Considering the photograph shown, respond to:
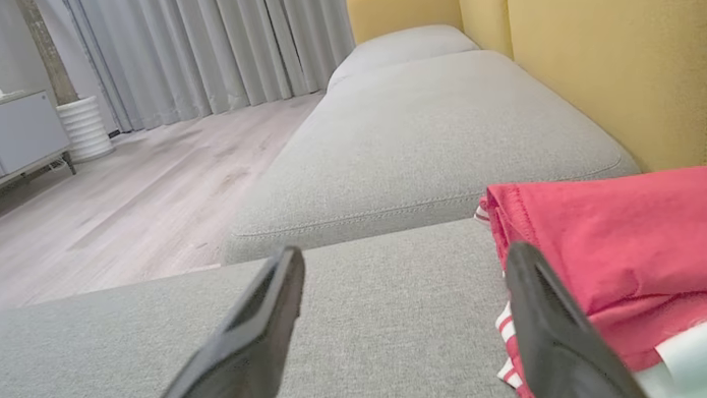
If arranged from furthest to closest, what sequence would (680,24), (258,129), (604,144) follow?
(258,129), (604,144), (680,24)

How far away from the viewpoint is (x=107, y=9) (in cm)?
369.8

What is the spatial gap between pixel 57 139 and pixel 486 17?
2.37m

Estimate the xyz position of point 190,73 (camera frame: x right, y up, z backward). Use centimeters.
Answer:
(-117.8, 91.0, -380.2)

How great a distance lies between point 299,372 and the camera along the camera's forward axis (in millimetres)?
285

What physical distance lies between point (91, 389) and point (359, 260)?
0.20 m

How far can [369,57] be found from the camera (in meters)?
1.96

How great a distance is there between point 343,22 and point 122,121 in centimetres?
184.1

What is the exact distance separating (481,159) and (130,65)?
3767mm

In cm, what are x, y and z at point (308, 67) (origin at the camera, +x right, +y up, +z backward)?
(-31.8, 94.9, -371.1)

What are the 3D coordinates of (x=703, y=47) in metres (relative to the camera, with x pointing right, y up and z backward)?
(0.360, 0.157, -0.487)

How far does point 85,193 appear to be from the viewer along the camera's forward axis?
2.49m

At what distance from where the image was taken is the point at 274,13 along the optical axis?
360.2 cm

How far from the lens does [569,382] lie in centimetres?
7.4

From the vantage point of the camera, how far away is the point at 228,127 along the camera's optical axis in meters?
3.21

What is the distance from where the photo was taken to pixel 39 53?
3.15 m

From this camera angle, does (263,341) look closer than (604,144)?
Yes

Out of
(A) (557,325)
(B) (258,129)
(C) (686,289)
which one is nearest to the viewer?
(A) (557,325)

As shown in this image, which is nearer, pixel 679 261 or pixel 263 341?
pixel 263 341

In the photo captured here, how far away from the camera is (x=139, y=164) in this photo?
111.27 inches

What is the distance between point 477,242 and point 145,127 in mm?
3988

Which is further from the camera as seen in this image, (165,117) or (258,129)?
(165,117)

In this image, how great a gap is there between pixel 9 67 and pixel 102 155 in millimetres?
687
